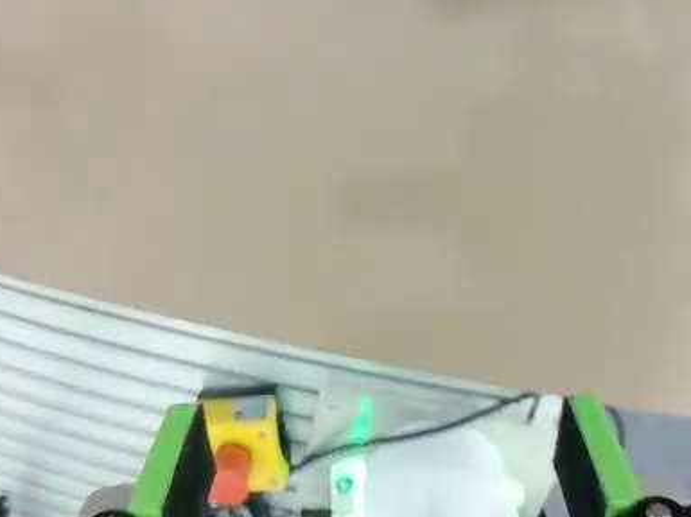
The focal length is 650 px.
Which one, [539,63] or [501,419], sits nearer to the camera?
[539,63]

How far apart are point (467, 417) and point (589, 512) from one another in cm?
44.5

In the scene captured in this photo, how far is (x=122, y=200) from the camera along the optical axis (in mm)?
363

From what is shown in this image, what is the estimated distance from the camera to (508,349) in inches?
15.39

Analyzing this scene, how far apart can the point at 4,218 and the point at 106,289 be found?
0.265 feet

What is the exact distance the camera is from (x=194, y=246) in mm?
372

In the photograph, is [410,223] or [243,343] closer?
[410,223]

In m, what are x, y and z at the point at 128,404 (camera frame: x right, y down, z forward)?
(-0.206, 0.140, 0.587)

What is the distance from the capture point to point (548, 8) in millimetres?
310

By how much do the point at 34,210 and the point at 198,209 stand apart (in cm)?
10.7

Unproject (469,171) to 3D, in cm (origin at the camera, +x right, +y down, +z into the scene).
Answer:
(6.7, -4.7, 34.8)

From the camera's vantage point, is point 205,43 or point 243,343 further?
point 243,343

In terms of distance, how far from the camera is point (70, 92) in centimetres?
33.8

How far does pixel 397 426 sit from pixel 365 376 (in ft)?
0.180

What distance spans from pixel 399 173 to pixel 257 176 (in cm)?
7.8

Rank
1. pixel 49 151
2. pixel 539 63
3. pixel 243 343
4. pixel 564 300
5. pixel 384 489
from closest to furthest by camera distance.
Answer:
pixel 539 63
pixel 49 151
pixel 564 300
pixel 384 489
pixel 243 343

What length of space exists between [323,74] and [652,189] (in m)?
0.198

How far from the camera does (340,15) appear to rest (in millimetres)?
318

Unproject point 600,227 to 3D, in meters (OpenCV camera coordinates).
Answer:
(0.147, -0.017, 0.357)

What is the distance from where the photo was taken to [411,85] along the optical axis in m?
0.330

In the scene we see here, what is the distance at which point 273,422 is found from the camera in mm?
532

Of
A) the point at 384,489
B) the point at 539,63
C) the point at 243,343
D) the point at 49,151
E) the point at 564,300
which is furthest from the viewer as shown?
the point at 243,343

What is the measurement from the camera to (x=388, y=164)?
1.142 ft
